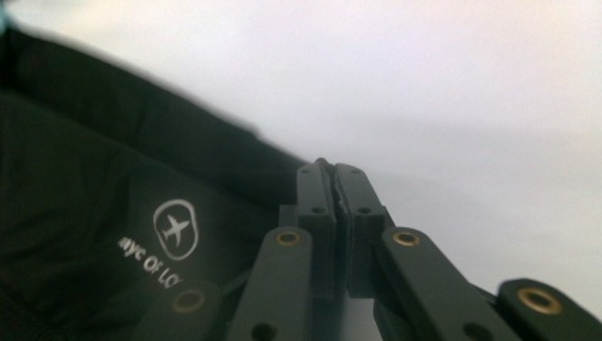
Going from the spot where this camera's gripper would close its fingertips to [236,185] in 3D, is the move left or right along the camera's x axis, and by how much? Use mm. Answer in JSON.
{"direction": "left", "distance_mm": 38}

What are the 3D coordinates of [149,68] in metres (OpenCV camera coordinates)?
(-0.122, -0.082, 0.250)

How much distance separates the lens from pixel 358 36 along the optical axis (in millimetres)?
222

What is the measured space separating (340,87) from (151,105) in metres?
0.118

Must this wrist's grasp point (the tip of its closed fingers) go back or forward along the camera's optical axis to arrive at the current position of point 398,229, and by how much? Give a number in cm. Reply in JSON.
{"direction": "back", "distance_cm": 4.0}

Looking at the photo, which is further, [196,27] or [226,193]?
[196,27]

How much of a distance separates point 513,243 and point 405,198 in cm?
4.4

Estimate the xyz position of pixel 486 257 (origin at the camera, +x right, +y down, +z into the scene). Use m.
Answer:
(0.071, 0.034, 0.118)

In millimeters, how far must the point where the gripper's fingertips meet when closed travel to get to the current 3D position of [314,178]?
19

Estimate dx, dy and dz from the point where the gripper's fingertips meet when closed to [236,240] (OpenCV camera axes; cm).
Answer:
(-3.4, 2.1, 0.7)

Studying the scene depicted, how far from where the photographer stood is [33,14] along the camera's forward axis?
380 mm

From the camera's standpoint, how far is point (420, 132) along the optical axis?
160 millimetres

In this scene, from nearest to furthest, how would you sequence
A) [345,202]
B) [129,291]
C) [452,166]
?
[345,202] < [129,291] < [452,166]

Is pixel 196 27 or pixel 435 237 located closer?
pixel 435 237

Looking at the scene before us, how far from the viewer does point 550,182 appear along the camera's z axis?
0.130m

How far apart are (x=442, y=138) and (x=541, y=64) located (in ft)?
0.261

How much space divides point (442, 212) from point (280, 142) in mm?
90

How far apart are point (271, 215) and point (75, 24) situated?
36.1cm

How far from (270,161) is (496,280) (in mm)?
105

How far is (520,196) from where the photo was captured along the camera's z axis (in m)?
0.129

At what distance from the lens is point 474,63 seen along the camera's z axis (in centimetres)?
18.3

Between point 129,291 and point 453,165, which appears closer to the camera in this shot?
point 129,291

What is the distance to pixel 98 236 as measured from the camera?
5.54 inches

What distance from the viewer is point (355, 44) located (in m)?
0.217

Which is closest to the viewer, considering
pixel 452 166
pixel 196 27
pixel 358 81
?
pixel 452 166

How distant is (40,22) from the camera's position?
14.18 inches

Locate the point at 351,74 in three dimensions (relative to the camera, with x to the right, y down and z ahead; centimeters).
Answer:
(3.3, -6.1, 19.8)
